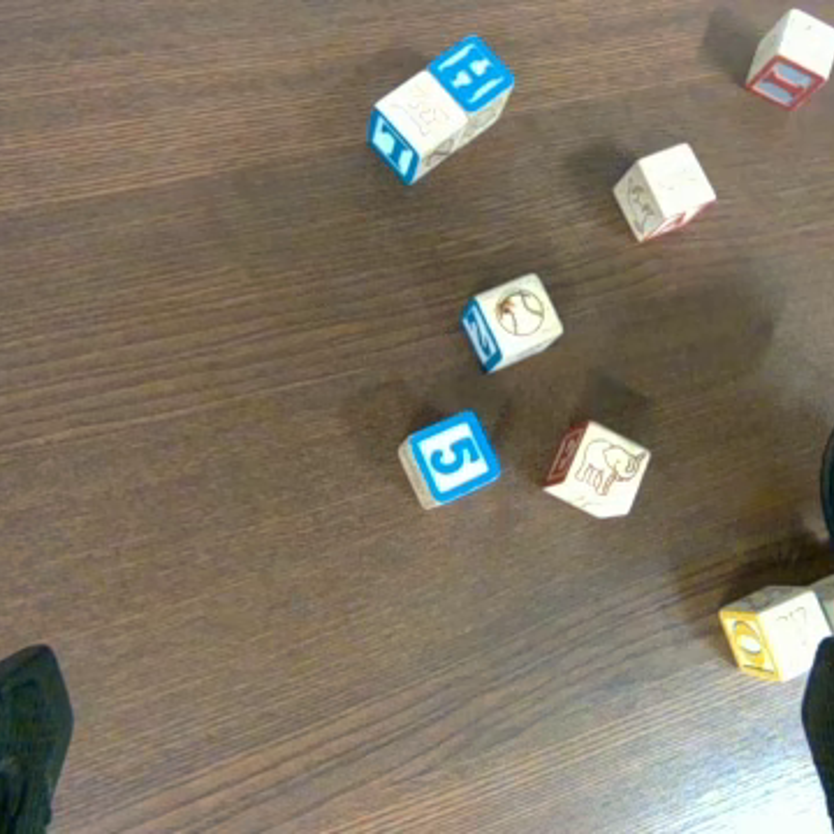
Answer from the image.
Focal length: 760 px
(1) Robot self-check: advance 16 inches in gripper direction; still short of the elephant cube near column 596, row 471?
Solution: no
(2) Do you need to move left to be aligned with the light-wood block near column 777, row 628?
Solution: no
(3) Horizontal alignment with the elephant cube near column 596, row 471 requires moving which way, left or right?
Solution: right
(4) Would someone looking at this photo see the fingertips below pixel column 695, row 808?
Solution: no
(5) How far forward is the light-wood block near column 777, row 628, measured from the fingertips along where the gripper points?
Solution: approximately 174 millimeters
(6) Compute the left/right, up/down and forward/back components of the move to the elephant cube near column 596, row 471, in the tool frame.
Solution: 64 millimeters right, 86 millimeters down and 203 millimeters forward
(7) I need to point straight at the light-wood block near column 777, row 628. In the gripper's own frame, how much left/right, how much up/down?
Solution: 141 millimeters right and 146 millimeters down
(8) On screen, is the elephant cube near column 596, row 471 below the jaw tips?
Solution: no
